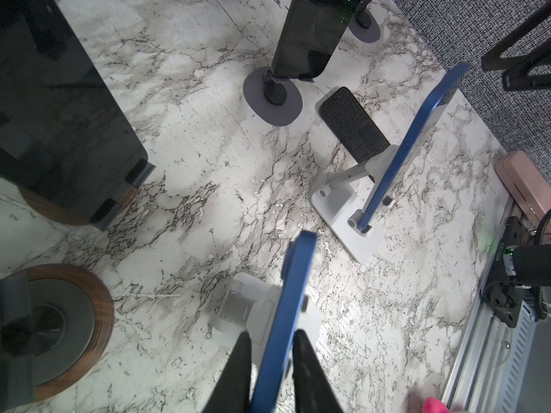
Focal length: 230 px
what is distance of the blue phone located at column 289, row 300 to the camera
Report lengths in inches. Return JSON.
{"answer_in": 2.9}
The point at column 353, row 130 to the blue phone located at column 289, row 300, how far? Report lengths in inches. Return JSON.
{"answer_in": 12.8}
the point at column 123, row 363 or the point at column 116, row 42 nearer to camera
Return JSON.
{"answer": "point at column 123, row 363"}
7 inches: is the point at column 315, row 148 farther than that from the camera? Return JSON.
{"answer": true}
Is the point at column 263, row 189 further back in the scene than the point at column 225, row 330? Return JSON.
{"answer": true}
